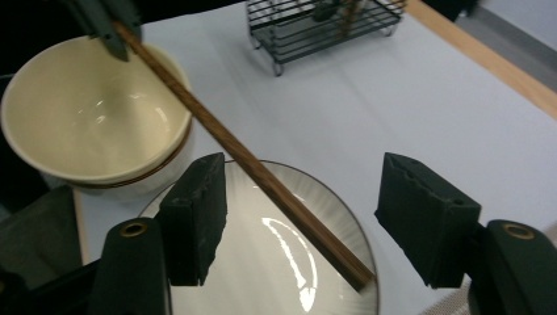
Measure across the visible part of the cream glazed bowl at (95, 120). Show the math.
Actual size ≈ 12.0 cm
Edges: (32, 60), (148, 176)
Size in pixels = √((148 - 32)² + (176 - 60)²) = 164 px
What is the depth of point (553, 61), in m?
1.359
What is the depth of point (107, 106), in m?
0.255
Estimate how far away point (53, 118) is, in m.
0.223
